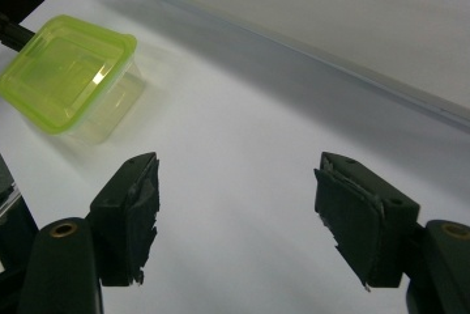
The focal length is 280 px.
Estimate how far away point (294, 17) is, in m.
0.243
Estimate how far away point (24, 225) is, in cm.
34.5
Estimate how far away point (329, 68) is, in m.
0.227
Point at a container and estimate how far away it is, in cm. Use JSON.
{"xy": [71, 83], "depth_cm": 26.0}
